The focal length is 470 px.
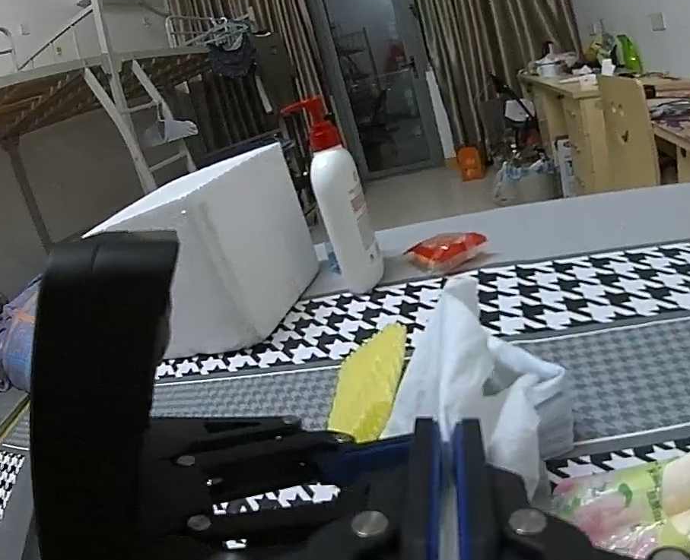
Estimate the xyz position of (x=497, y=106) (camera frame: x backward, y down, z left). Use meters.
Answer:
(-3.097, -1.280, -1.056)

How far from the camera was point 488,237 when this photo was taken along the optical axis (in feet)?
1.649

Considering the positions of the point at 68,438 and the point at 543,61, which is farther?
the point at 543,61

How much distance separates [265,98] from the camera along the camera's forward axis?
3.423 metres

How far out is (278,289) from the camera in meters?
0.476

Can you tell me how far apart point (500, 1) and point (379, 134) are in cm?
157.3

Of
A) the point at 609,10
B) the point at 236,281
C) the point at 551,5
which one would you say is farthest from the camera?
the point at 551,5

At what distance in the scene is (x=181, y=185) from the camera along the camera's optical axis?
56.1 cm

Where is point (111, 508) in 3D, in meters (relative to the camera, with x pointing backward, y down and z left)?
(-0.104, 0.058, 0.067)

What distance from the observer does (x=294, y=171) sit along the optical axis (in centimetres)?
392.1

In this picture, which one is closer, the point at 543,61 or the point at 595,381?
the point at 595,381

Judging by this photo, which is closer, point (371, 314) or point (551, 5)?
point (371, 314)

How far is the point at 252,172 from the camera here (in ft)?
1.494

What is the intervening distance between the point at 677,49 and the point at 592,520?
7.182ft

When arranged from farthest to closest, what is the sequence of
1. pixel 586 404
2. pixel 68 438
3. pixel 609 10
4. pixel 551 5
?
pixel 551 5
pixel 609 10
pixel 586 404
pixel 68 438

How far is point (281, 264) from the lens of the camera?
0.488m

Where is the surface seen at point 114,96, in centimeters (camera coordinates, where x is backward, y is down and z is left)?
(-188.7, -85.2, 112.2)

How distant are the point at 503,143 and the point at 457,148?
1.688ft

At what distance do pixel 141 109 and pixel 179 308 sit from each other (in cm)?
194.1

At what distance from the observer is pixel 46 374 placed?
9.1 cm

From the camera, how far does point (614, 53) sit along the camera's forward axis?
2.247 meters

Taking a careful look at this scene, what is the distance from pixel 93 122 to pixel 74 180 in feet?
1.597

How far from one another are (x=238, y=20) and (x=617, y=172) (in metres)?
3.374
